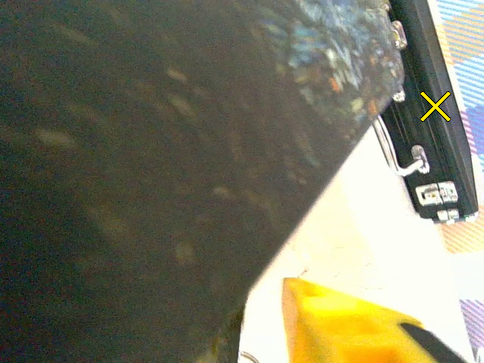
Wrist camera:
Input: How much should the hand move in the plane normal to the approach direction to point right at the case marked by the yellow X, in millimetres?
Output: right by 217mm and up by 6mm
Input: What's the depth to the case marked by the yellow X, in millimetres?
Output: about 323mm
